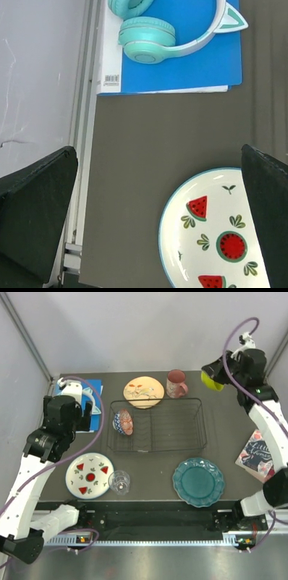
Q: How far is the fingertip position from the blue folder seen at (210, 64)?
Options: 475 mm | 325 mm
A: 325 mm
